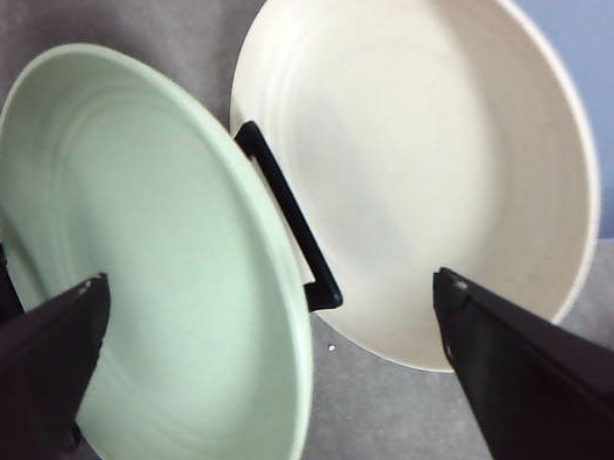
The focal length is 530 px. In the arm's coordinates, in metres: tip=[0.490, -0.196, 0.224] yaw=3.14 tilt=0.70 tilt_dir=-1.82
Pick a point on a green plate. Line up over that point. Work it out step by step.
Green plate: pixel (122, 181)
Spot straight below the gripper: (231, 312)
Offset right in the picture: about -0.048 m
Offset up in the picture: about 0.061 m
Picture right, in the arm's axes = (cos(yaw), sin(yaw)) = (cos(3.14), sin(3.14)) = (-1.000, 0.002)
Picture up, in the arm's axes = (-sin(yaw), cos(yaw)) = (-0.002, -1.000)
Move = offset right * picture right + offset up * picture up = -0.048 * (-1.000, 0.002) + 0.061 * (-0.002, -1.000) = (0.048, -0.061) m
New position = tip + move = (0.490, -0.196) + (0.048, -0.061) = (0.538, -0.257) m
Length of the move = sqrt(0.048^2 + (-0.061)^2) = 0.078 m
Lined up already (within 0.02 m)? 0.078 >= 0.02, so no
